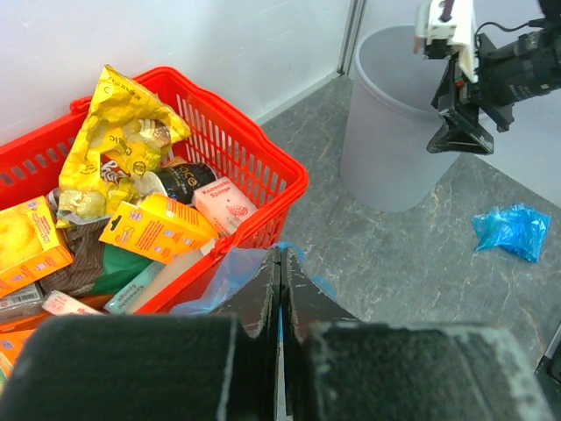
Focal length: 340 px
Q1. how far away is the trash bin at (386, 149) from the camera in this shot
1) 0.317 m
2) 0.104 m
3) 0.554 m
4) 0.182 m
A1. 3

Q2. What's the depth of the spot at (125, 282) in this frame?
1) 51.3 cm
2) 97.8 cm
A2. 1

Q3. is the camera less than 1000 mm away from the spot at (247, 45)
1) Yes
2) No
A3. 1

